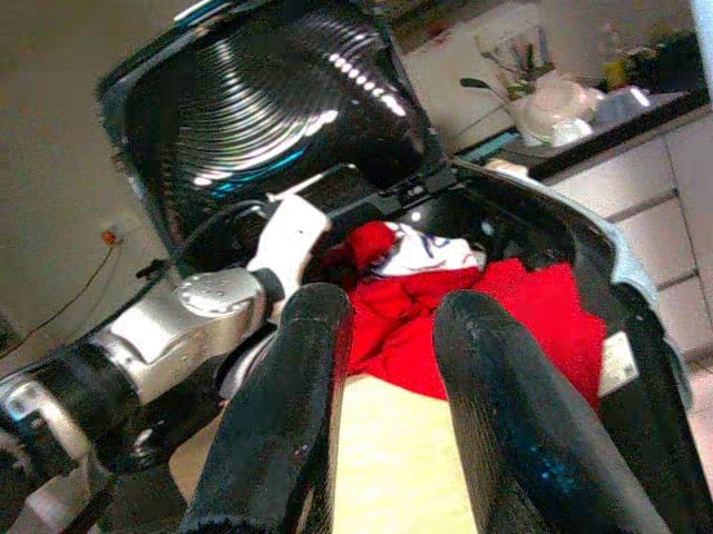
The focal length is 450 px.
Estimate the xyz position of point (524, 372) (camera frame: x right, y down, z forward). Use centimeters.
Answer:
(2.6, 1.7, 6.7)

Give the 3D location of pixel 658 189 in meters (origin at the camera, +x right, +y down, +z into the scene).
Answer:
(0.707, -0.165, 1.022)

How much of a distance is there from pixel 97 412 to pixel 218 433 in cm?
26.4

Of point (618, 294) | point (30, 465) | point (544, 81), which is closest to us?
point (30, 465)

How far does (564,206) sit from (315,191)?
366 millimetres

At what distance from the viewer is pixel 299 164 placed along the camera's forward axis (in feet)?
2.242

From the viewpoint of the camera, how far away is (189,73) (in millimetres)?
666

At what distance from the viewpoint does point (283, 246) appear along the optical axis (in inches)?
15.69

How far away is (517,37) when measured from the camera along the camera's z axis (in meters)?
1.252

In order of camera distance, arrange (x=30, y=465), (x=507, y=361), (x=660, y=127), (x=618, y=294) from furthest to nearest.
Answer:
(x=660, y=127), (x=618, y=294), (x=30, y=465), (x=507, y=361)

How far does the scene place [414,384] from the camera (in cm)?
37.6

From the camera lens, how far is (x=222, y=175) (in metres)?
0.684

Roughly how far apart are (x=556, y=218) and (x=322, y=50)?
1.396 ft

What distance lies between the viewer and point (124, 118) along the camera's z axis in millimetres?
686

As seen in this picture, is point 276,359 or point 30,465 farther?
point 30,465

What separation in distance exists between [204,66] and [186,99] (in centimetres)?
5.6

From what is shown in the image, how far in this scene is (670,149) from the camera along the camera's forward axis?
999mm

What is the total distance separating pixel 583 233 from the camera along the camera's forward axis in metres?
0.398

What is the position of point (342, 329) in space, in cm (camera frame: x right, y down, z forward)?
(-0.2, 1.3, 8.4)

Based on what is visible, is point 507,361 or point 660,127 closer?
point 507,361

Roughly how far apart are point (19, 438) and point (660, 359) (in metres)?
0.479

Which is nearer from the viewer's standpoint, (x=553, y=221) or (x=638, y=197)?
(x=553, y=221)

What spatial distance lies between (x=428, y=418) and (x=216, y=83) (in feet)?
1.827
